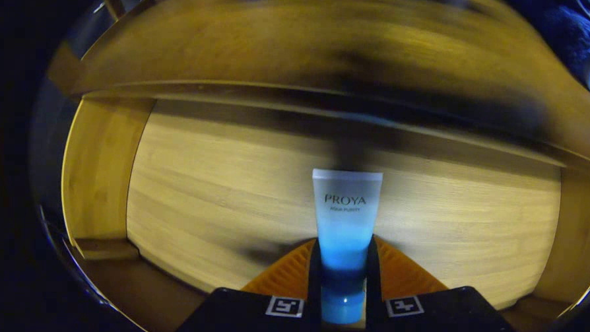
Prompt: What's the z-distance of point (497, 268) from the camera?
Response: 99mm

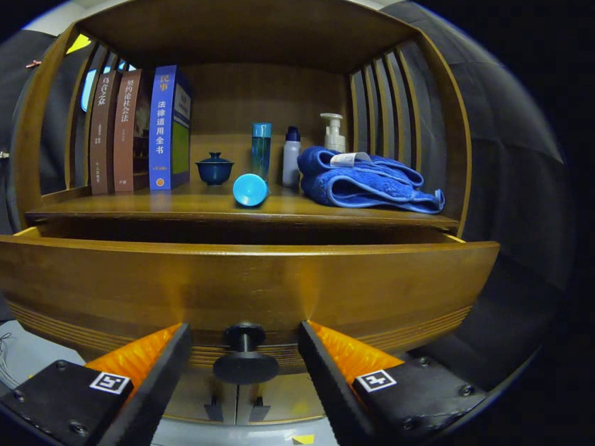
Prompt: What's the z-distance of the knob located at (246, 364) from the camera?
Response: 105mm

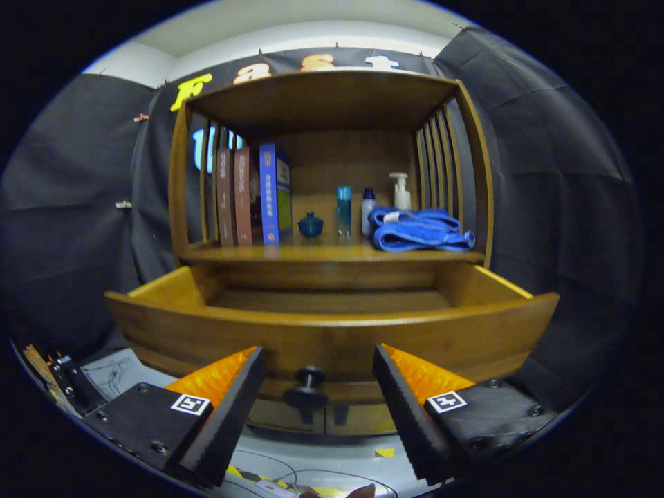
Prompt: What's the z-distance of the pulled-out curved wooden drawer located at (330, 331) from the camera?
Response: 160mm

